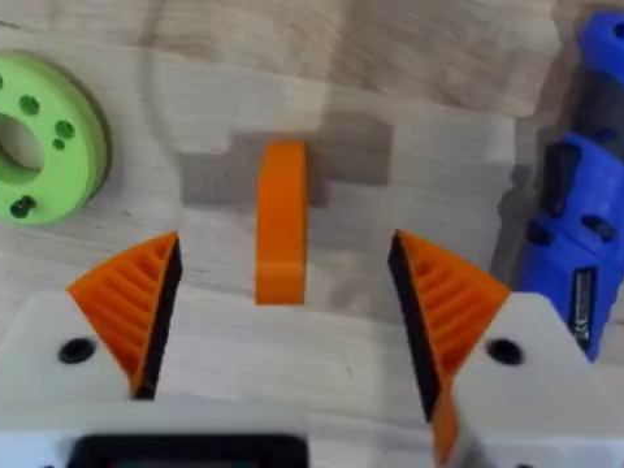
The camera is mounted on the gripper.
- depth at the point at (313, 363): 32.3 cm
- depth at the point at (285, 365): 32.4 cm
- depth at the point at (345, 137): 24.8 cm
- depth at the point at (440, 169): 25.6 cm
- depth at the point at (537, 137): 24.8 cm
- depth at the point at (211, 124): 24.5 cm
